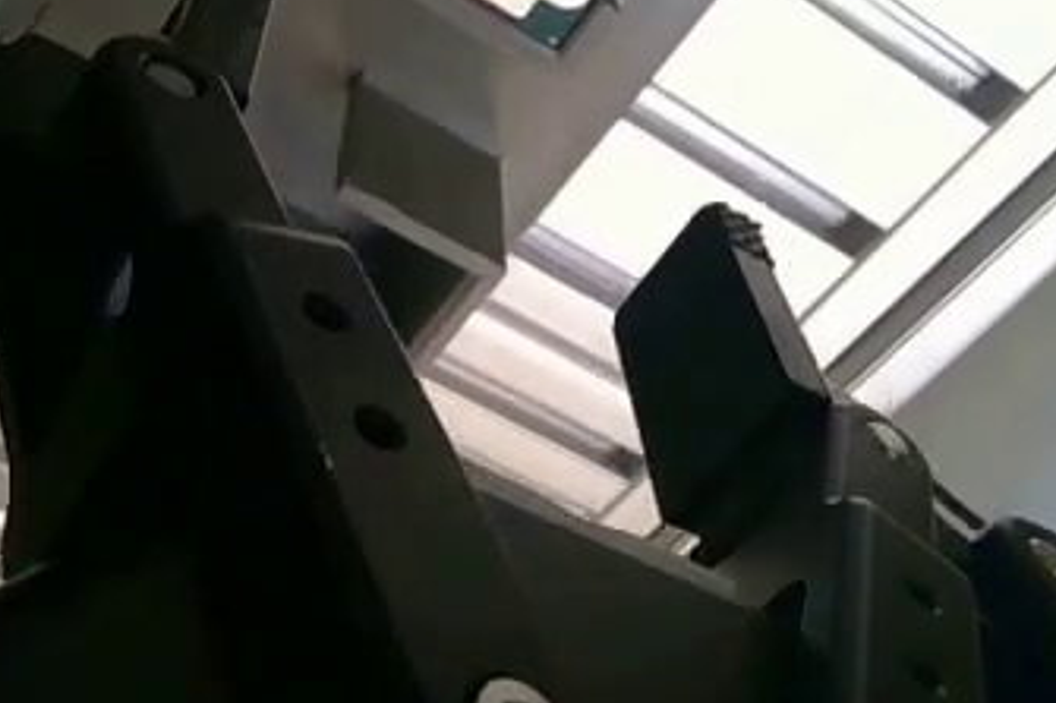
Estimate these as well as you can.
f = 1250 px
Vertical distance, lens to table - 21.3 centimetres
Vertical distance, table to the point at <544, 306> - 0.0 centimetres
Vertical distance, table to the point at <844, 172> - 0.0 centimetres
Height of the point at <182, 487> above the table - 15.5 centimetres
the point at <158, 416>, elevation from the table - 14.9 centimetres
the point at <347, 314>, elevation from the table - 14.5 centimetres
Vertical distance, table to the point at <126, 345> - 14.4 centimetres
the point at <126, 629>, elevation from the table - 16.8 centimetres
